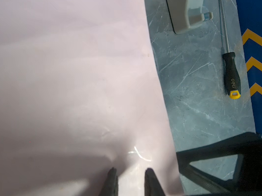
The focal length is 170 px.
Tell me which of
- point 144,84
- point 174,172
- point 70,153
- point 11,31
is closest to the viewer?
point 11,31

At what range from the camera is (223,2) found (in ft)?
1.240

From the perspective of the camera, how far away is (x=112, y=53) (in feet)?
0.297

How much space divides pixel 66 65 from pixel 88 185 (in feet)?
0.192

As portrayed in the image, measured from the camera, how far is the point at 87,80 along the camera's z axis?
0.270 feet

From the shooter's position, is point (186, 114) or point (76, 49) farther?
point (186, 114)

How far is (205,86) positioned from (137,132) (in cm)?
26.5

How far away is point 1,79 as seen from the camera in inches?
2.38

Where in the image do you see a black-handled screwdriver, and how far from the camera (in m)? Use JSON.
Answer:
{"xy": [231, 74], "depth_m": 0.363}

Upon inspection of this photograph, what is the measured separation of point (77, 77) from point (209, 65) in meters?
0.320

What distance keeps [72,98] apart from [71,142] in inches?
0.79

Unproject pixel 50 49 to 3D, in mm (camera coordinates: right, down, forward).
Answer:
(-34, -19, 69)

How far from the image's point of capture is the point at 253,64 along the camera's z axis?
52.4cm

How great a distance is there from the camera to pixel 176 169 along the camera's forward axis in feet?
0.428

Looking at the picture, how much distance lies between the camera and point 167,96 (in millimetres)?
250

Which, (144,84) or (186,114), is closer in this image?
(144,84)

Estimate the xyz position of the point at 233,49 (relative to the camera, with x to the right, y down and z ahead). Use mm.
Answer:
(263, -117, 417)

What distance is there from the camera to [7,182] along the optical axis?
0.066 m
